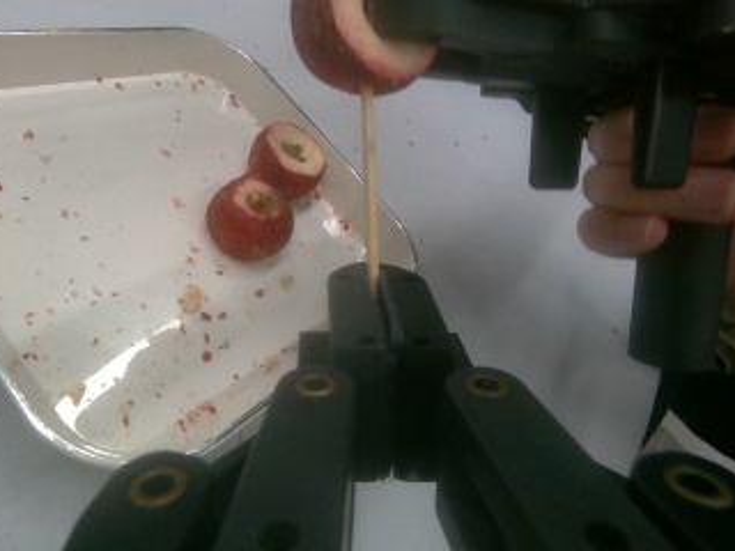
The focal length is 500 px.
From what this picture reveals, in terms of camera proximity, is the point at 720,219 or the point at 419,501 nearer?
the point at 720,219

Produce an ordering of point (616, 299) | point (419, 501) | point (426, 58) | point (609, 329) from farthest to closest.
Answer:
point (616, 299)
point (609, 329)
point (419, 501)
point (426, 58)

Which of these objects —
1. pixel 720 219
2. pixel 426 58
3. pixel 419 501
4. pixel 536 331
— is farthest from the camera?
pixel 536 331

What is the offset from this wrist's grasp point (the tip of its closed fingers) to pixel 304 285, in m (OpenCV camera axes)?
(-0.023, -0.004, 0.071)

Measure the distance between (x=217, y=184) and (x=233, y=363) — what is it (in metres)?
0.075

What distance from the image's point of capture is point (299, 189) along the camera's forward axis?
19.6cm

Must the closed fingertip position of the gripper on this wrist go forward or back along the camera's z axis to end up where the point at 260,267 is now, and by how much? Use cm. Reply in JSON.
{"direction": "forward", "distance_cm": 6.4}

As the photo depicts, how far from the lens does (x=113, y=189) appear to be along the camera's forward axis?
16.2 centimetres

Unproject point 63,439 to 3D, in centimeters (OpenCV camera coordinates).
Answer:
(-6.7, 3.6, 10.3)

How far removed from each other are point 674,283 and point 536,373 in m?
0.092

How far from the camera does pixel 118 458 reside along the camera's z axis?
115 millimetres

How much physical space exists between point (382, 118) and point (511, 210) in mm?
97

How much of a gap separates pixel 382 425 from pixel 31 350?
0.100m

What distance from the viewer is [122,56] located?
0.190m

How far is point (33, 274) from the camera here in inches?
5.20

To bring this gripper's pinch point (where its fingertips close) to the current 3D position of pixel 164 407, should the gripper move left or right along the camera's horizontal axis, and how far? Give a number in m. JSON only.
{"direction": "left", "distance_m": 0.056}

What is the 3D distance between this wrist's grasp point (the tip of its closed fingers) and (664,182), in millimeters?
79

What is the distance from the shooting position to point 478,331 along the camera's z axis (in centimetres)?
23.1

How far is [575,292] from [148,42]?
25.6 centimetres

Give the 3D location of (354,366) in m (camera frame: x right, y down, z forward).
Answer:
(-0.002, 0.014, 0.080)

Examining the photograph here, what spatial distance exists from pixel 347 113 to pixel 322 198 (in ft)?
0.266

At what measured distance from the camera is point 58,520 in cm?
10.8

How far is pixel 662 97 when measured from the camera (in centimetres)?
12.1

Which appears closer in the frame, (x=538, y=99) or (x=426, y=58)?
(x=426, y=58)

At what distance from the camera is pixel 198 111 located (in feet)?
0.681

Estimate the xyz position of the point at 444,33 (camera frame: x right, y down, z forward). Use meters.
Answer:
(0.014, -0.046, 0.097)

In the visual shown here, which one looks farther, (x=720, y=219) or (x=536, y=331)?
(x=536, y=331)
